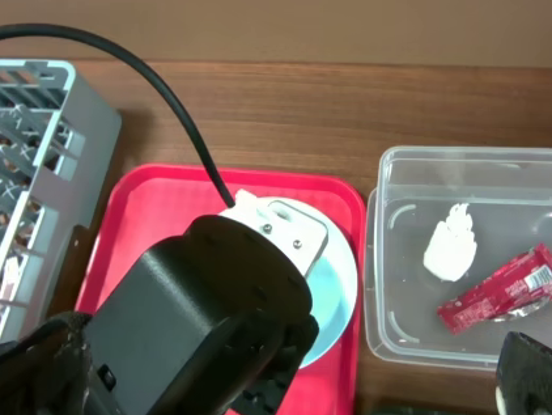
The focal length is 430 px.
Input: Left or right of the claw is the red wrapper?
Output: Right
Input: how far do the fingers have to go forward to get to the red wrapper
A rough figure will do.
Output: 27 centimetres
